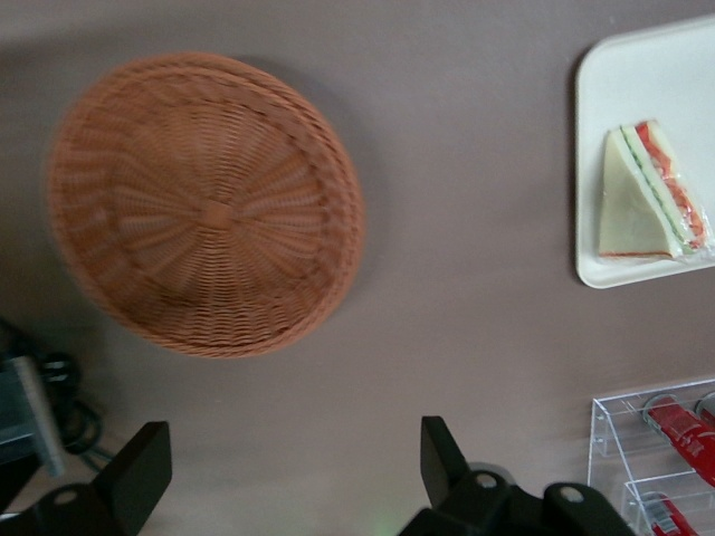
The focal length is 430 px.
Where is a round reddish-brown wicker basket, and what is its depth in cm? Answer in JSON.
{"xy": [207, 218], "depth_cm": 44.8}
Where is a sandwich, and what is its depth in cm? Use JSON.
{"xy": [651, 217], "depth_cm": 42.2}
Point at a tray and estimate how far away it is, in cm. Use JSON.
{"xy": [654, 73], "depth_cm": 43.1}
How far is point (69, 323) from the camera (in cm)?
50.0
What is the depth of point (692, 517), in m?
0.684
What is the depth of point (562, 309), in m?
0.532
